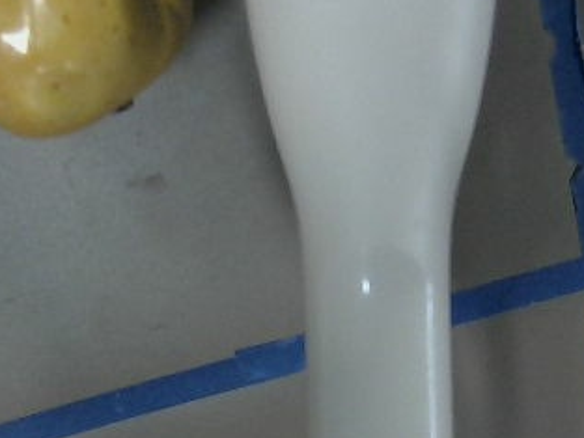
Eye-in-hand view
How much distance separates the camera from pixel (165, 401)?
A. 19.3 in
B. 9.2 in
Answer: B.
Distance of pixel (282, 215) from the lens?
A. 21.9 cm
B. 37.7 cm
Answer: A.
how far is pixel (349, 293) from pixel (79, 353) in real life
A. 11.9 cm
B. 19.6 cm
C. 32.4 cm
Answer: A.
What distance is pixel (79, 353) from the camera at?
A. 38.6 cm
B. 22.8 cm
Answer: B.
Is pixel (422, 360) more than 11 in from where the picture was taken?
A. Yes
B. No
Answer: B.
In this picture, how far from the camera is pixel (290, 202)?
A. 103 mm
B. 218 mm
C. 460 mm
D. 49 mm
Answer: B.
